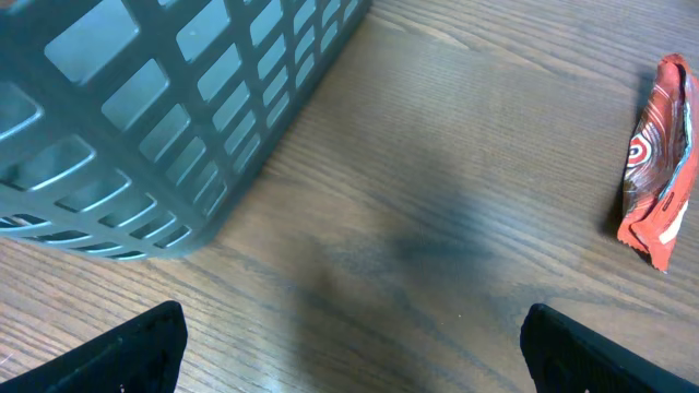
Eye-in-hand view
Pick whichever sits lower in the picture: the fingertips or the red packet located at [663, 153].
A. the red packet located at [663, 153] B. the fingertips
B
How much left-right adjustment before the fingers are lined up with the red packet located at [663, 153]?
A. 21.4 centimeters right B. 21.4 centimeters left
A
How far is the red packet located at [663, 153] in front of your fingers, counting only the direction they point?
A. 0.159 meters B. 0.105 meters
A
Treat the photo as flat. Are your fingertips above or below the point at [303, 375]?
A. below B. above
B
